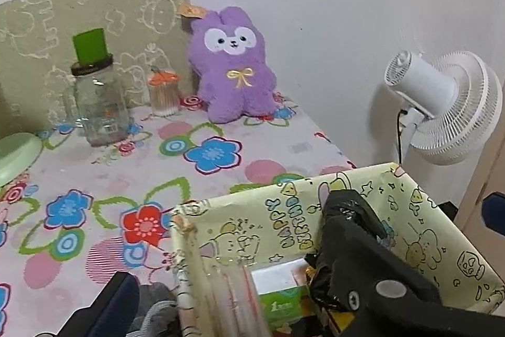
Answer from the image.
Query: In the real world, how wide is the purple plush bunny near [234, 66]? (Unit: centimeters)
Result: 12.1 centimeters.
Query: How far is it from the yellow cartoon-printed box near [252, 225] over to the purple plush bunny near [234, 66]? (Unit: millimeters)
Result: 344 millimeters.
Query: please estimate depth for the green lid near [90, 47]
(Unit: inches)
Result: 15.8 inches.
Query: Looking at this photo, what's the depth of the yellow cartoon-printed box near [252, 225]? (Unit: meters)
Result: 0.246 meters.
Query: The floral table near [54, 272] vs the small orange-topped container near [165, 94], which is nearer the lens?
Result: The floral table.
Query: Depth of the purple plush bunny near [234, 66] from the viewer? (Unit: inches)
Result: 19.8 inches.
